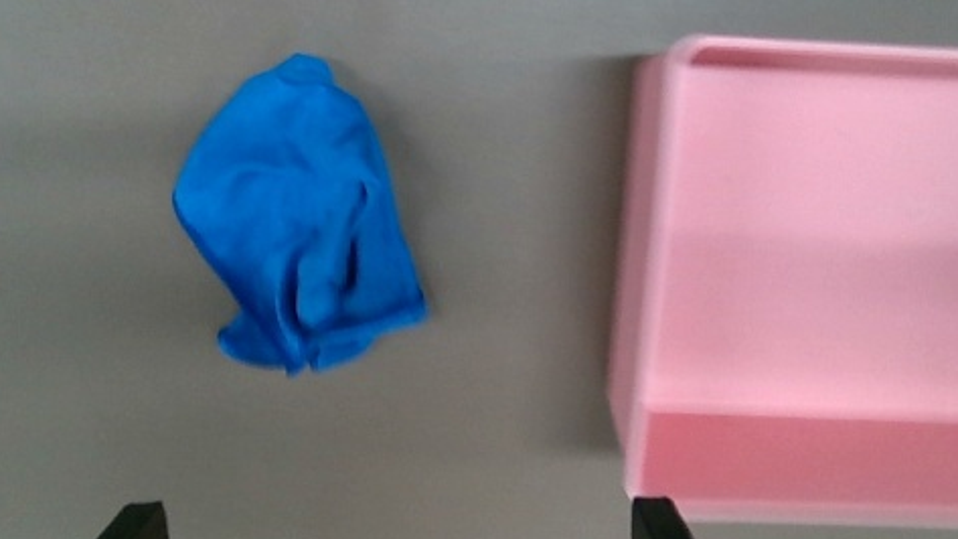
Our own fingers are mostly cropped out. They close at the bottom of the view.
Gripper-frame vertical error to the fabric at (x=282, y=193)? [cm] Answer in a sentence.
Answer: For the arm to point straight at the fabric at (x=282, y=193), its up/down shift in the end effector's frame is 4.6 cm up.
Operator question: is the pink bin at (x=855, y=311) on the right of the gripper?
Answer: yes
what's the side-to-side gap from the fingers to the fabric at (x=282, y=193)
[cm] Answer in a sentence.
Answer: The arm's lateral step to align the jaws with the fabric at (x=282, y=193) is 8.3 cm left.
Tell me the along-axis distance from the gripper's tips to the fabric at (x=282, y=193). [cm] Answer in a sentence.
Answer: The along-axis distance from the fingertips to the fabric at (x=282, y=193) works out to 29.0 cm.
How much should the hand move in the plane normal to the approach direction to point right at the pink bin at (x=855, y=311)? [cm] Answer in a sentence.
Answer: The sideways and vertical offset from the gripper's axis to the pink bin at (x=855, y=311) is 26.3 cm right and 2.8 cm down.
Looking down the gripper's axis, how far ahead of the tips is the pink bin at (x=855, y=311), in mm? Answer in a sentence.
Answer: Projected onto the approach axis, the distance from the fingertips to the pink bin at (x=855, y=311) comes to 314 mm.
